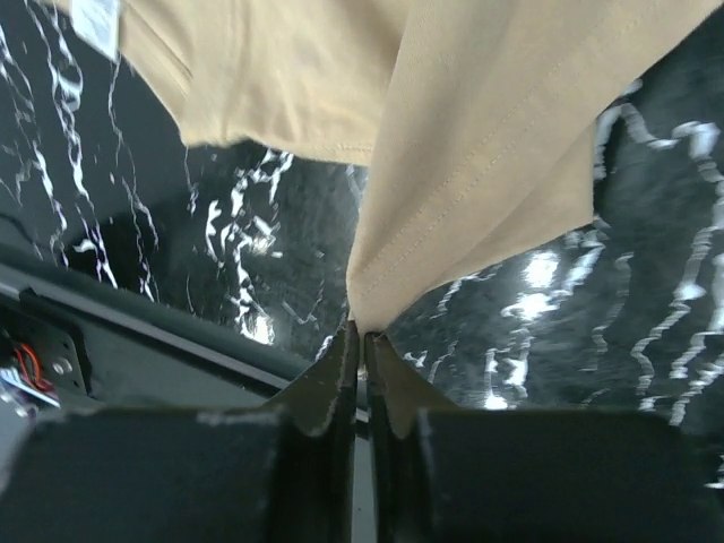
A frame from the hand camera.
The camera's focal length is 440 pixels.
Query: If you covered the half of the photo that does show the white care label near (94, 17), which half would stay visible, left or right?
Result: Right
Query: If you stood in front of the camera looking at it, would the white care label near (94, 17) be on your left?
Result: No
